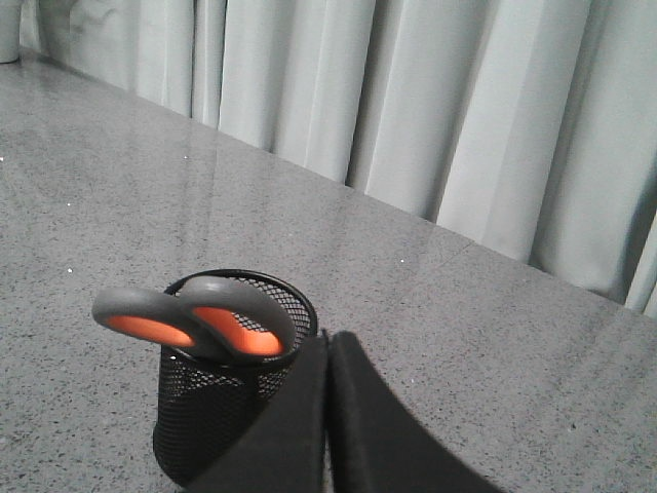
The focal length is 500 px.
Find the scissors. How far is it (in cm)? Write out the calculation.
Pixel: (197, 320)
Edges: (101, 292), (294, 336)
Span in the image = √((294 - 101)² + (336 - 292)²) = 198 px
Real span ≈ 7.7 cm
Depth = focal length × real span / span in the image = 500 × 7.7 / 198 = 19.4 cm
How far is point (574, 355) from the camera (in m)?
0.471
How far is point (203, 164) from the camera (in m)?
0.724
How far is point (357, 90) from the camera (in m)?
0.734
